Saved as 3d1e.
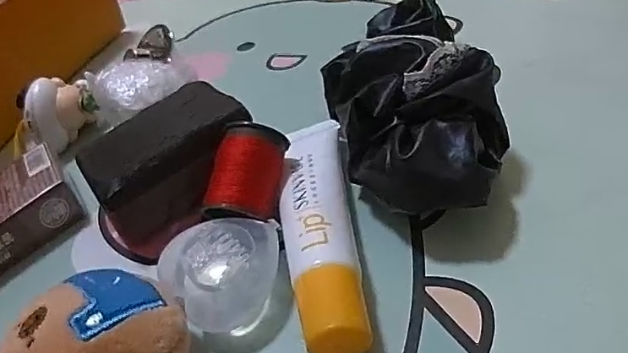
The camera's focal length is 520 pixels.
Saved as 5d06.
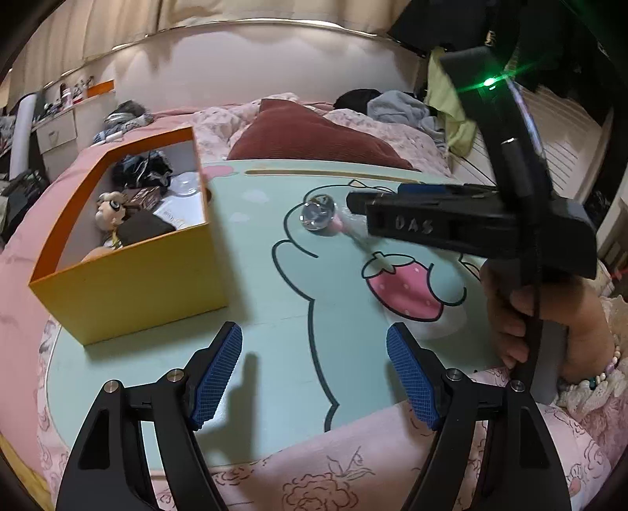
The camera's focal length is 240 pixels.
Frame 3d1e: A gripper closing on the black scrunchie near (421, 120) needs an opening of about 5.0cm.
